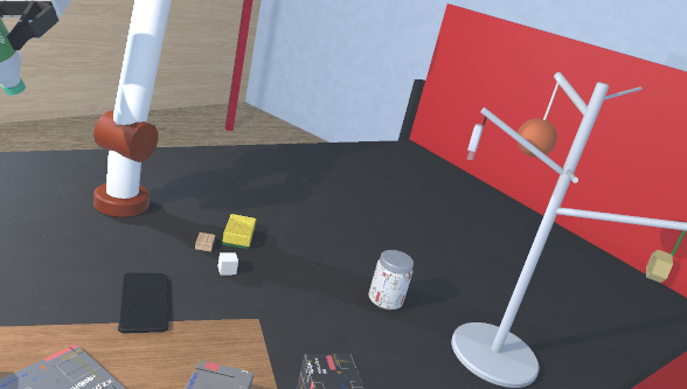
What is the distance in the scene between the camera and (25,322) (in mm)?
822

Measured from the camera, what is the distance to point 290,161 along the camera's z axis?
5.363ft

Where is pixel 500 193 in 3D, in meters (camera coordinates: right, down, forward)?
(0.525, -0.006, 1.790)

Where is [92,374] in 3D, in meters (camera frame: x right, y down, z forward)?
(-0.341, 0.244, 0.751)

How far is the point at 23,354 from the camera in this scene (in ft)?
2.52

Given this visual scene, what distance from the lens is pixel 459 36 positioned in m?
1.89

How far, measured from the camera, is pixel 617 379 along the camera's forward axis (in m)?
1.01

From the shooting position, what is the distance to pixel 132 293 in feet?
3.02

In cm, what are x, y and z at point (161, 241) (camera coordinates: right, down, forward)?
(-36.5, 9.3, 109.7)

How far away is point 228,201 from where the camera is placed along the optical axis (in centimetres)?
131.4

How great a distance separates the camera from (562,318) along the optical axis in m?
1.16

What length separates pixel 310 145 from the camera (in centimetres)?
180.6
